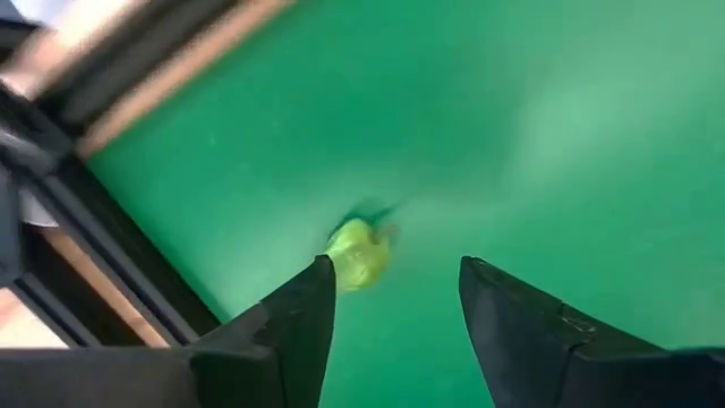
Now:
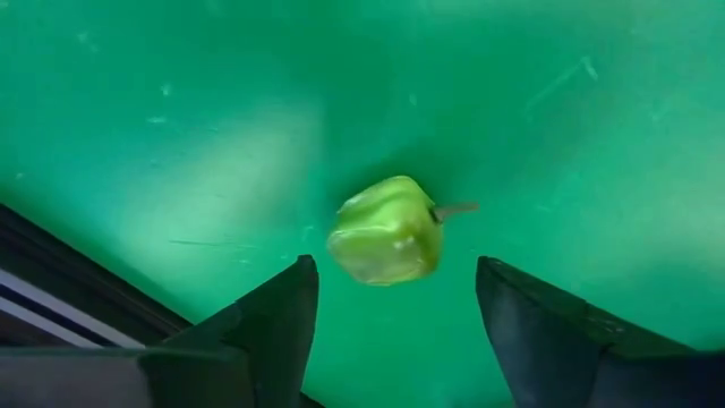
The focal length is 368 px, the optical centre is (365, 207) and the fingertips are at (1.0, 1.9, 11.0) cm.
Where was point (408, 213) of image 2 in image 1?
[354, 239]
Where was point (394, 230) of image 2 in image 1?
[346, 250]
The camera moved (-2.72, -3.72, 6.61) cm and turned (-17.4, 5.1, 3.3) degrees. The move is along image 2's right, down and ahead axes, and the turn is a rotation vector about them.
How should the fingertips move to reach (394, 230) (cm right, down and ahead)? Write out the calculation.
Match in image 1: (346, 250)
Lens distortion: small
Corrected for the turn = (346, 250) rotated by (17.4, -5.1, -3.3) degrees = (312, 139)
Shift in y = 139 - 230 = -91 px
Pixels from centre = 139 - 207 = -68 px
Depth = (focal length * move down - pixels from centre * move ahead) / shift = (368 * (-3.72) - (-68) * 6.61) / (-91) = (-1368.96 - (-449.48)) / (-91) = -919.48 / (-91) = 10.1 cm
Right of the camera = (x - centre x) * depth / focal length = (394 - 365) * 10.1 / 368 = 0.8 cm
Down from the camera = (y - centre y) * depth / focal length = (230 - 207) * 10.1 / 368 = 0.6 cm
Offset = (right, down, depth) - fingertips = (0.8, 0.6, 10.1) - (1.0, 1.9, 11.0) = (-0.2, -1.3, -0.9) cm
Between the fingers? maybe
